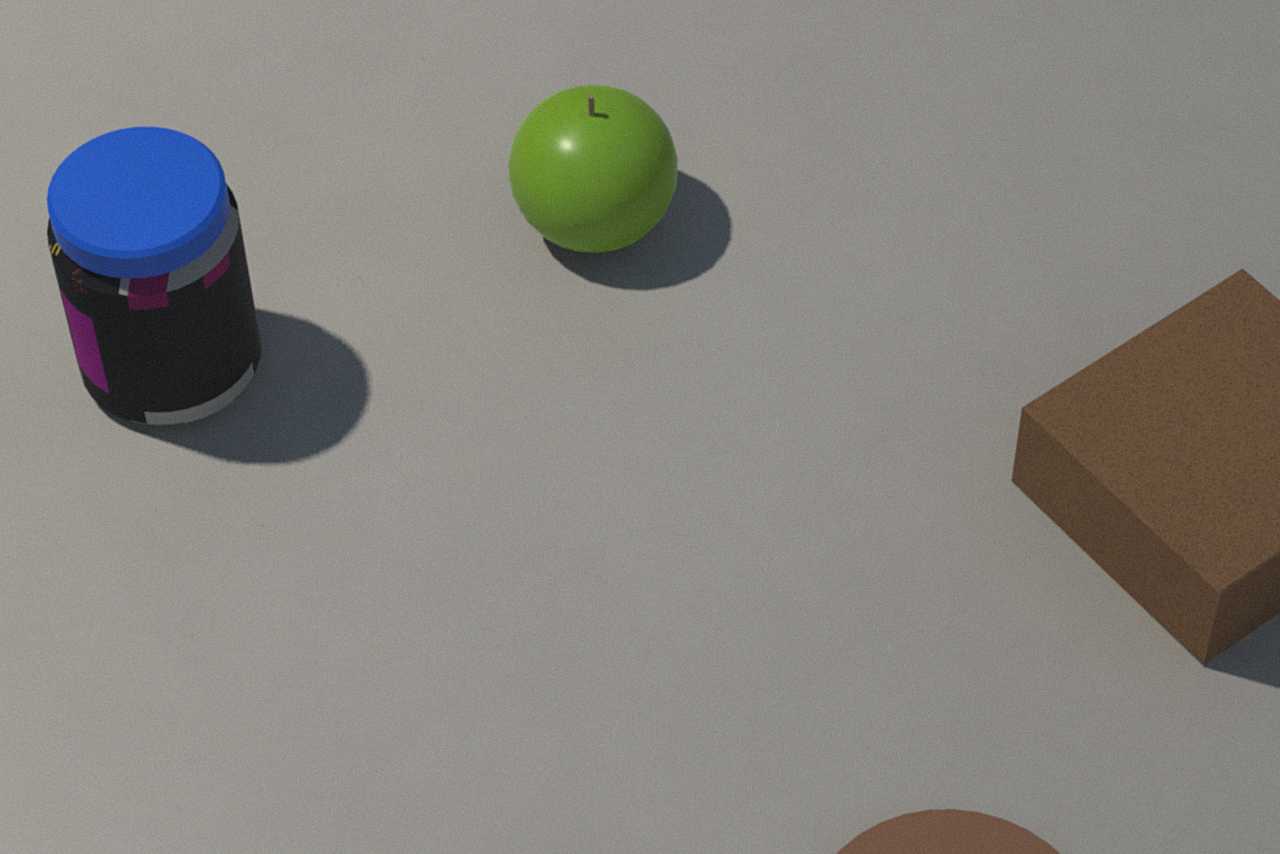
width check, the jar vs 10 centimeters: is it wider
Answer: No
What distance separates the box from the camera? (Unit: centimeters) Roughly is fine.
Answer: 111 centimeters
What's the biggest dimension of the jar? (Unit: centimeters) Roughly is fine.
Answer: 12 centimeters
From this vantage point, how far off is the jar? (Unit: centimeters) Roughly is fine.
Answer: 112 centimeters
